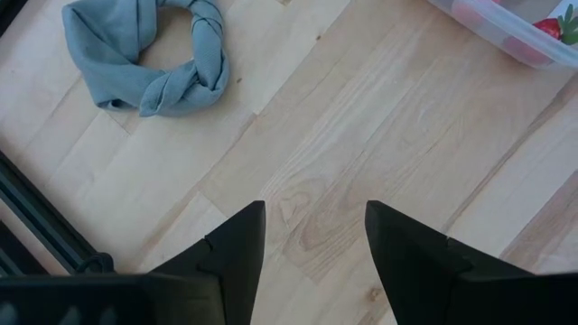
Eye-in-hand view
shift to point the gripper at the grey-blue cloth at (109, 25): left by 18.5 centimetres, up by 8.7 centimetres
forward gripper travel left to the grey-blue cloth: 20.9 centimetres
